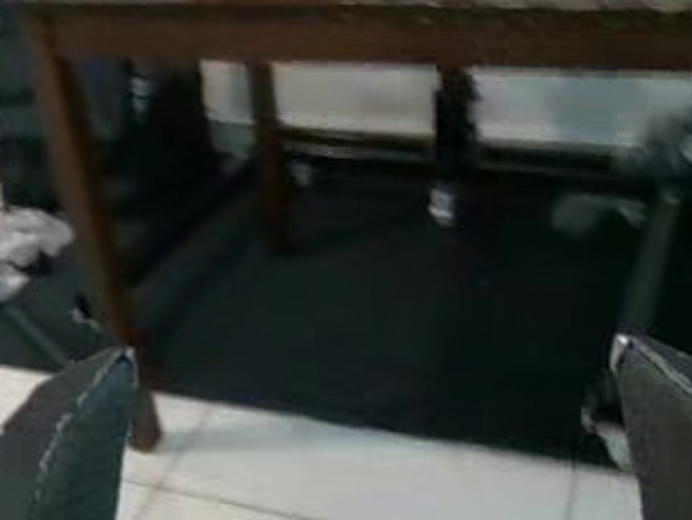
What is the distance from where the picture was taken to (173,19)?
0.988m

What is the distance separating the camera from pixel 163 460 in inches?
52.07

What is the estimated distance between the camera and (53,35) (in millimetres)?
1032

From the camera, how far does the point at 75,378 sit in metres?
0.100

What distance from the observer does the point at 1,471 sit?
0.082 metres

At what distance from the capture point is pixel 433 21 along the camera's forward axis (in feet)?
3.012

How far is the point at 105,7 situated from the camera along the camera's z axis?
1.003 m
